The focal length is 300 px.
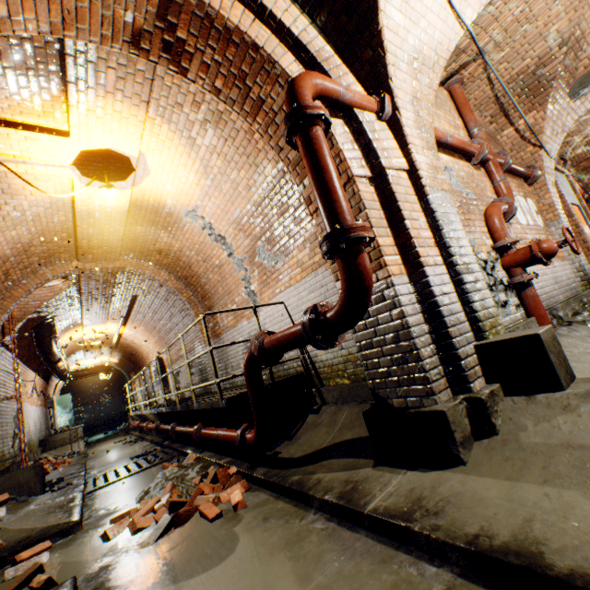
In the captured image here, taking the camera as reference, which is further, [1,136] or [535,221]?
[535,221]

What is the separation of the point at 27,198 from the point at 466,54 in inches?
283

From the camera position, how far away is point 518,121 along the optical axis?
224 inches

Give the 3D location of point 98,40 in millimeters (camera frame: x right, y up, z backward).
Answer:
(-1641, 2125, -2459)

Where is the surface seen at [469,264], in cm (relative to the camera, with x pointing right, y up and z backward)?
(173, 31, -292)

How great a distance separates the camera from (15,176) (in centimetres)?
423

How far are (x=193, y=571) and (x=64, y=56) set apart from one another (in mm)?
4830

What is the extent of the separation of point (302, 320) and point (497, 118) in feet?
20.8

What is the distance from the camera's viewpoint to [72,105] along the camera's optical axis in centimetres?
344

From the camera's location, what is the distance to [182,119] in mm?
4023

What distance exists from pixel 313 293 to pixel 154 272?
5271 millimetres

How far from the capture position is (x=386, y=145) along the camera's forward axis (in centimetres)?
292

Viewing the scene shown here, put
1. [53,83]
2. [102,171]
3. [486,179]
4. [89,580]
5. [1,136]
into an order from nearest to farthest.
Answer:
[89,580]
[53,83]
[1,136]
[102,171]
[486,179]

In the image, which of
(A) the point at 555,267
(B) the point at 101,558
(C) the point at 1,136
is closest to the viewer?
(B) the point at 101,558

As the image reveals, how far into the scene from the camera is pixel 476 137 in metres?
4.83

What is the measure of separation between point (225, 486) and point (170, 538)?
0.81 metres

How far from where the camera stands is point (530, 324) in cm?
352

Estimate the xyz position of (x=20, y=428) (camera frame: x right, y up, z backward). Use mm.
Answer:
(-5919, -2875, -6367)

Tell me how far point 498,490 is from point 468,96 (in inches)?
253

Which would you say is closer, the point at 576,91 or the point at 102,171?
the point at 102,171

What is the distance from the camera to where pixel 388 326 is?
263cm

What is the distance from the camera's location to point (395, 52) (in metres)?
2.88

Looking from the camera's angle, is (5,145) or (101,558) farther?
(5,145)
